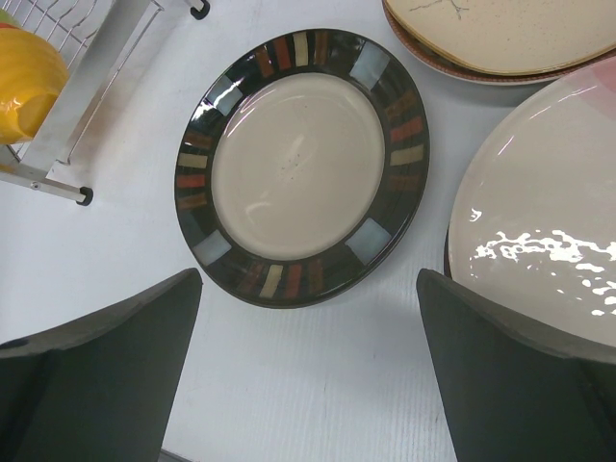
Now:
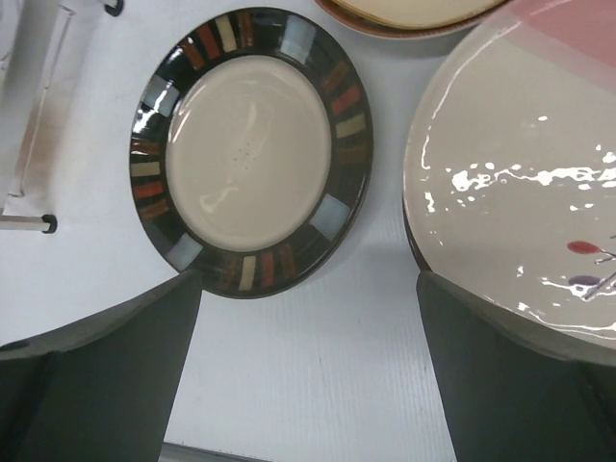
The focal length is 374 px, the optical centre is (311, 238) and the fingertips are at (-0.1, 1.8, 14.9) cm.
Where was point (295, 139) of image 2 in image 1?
[347, 159]
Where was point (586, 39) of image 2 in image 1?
out of view
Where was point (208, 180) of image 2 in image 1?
[251, 183]
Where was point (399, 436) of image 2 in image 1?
out of view
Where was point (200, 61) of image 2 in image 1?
[270, 69]
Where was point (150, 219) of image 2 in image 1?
[186, 210]
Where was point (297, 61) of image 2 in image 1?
[365, 85]
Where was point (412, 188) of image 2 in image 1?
[459, 225]
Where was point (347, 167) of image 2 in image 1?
[397, 194]
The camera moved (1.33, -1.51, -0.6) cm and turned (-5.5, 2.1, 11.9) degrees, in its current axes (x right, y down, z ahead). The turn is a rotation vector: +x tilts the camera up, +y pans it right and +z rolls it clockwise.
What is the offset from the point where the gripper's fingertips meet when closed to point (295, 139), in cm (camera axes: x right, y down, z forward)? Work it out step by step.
In image 1: (347, 159)
Lens distortion: small
Corrected for the turn = (347, 159) rotated by (5.5, -2.1, -11.9) degrees = (313, 117)
Disparity in y = 117 − 139 = -22 px
Pixels from centre = 117 − 238 = -121 px
Depth = (focal length × move down − pixels from centre × move ahead) ÷ disparity = (374 × (-1.51) − (-121) × (-0.6)) ÷ (-22) = (-564.74 − 72.6) ÷ (-22) = -637.34 ÷ (-22) = 29.0 cm
Right of the camera = (x − centre x) × depth ÷ focal length = (295 − 311) × 29.0 ÷ 374 = -1.2 cm
Down from the camera = (y − centre y) × depth ÷ focal length = (139 − 238) × 29.0 ÷ 374 = -7.7 cm
From the fingertips = (right, down, depth) − fingertips = (-1.2, -7.7, 29.0) − (-0.1, 1.8, 14.9) = (-1.1, -9.5, 14.1) cm
Between the fingers? no
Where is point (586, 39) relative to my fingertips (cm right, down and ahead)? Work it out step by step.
In image 1: out of view, so can't triangulate
Estimated depth ≈ 20.8 cm
Right of the camera ≈ 15.6 cm
Down from the camera ≈ -11.3 cm
From the fingertips = (right, down, depth) − fingertips = (15.6, -11.3, 20.8) − (-0.1, 1.8, 14.9) = (15.7, -13.1, 5.9) cm
Between the fingers? no
